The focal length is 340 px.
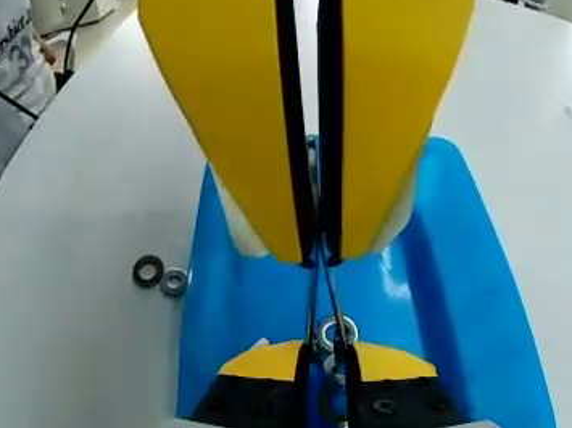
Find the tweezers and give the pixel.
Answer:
(311,316)

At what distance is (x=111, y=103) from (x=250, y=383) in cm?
28.9

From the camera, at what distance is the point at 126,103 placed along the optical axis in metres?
0.28

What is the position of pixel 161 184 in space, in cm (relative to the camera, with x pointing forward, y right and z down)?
(21.4, -8.2, -1.8)

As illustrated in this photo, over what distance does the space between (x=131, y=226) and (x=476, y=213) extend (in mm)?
188

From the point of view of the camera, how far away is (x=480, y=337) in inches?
4.72

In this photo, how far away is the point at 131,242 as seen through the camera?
18.7 centimetres

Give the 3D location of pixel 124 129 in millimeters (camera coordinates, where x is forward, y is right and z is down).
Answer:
(253, -135, -66)

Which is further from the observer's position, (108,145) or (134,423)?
(108,145)

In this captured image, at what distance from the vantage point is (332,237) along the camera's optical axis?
0.06 meters

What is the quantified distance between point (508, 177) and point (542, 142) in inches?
3.03

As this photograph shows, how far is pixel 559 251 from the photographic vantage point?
0.17 meters

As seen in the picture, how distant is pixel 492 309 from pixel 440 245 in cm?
5.3

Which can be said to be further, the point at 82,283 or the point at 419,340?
the point at 82,283

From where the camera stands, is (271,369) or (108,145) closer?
(271,369)

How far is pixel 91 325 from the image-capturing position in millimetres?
155

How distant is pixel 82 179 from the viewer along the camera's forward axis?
0.22 metres

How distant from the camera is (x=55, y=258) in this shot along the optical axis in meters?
0.18
